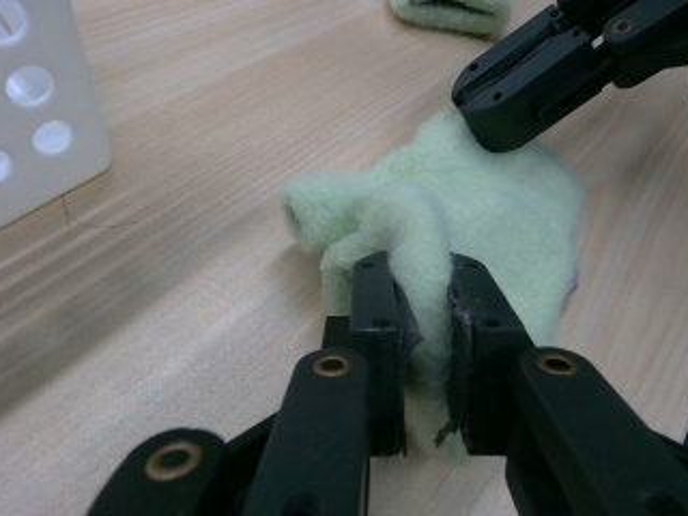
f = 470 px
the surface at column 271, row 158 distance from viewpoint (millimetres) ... 154
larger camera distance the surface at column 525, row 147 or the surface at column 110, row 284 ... surface at column 525, row 147
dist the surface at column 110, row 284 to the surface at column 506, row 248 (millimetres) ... 97
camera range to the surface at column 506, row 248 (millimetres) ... 102
